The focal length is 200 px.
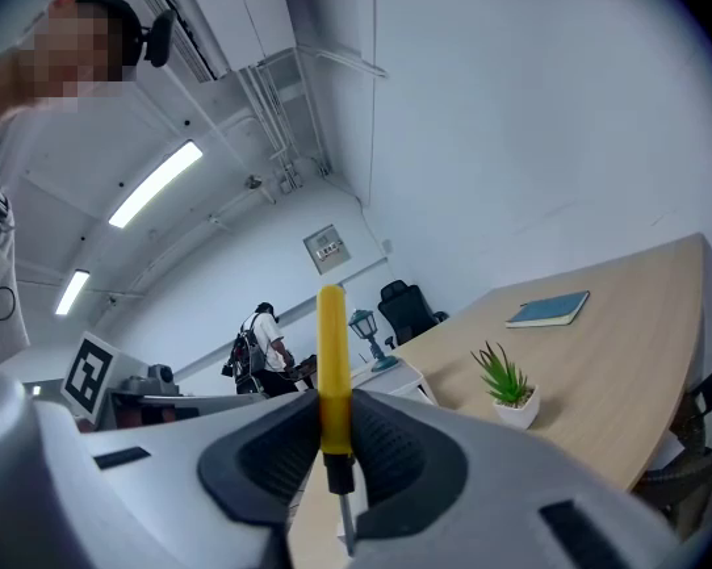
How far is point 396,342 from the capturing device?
216.0 centimetres

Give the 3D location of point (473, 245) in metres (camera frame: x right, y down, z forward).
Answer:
(0.670, -0.226, 1.048)

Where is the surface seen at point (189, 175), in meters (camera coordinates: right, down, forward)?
(-1.904, -1.319, 1.687)

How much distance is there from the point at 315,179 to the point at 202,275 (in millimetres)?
2253

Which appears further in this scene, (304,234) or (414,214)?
(304,234)

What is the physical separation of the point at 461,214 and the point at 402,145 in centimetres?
58.3

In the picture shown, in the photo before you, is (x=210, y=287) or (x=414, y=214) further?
(x=210, y=287)

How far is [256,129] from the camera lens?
5.737 ft

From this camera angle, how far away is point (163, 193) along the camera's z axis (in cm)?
162.4

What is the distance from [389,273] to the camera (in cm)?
248.2

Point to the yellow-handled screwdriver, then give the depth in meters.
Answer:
[330, 358], 0.105 meters

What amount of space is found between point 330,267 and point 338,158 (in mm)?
1445

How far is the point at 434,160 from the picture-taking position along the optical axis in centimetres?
96.5

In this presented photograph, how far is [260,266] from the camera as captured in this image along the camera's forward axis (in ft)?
8.245

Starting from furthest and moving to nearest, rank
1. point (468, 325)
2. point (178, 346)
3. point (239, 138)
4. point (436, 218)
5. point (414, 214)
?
point (178, 346), point (239, 138), point (414, 214), point (436, 218), point (468, 325)

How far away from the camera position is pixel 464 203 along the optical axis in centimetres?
94.4

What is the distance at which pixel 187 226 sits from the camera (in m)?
2.164

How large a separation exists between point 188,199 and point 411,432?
10.267 ft
